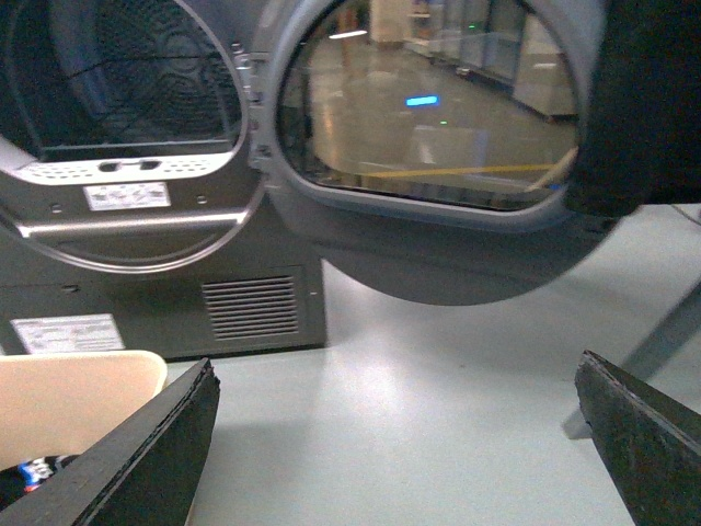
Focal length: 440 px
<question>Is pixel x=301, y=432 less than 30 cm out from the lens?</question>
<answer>no</answer>
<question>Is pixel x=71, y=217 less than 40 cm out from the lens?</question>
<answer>no</answer>
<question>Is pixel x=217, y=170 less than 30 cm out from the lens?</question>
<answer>no</answer>
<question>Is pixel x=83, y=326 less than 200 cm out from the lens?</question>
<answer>yes</answer>
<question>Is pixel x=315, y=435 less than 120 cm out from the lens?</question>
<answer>yes</answer>
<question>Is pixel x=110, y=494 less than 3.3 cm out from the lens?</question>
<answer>no</answer>
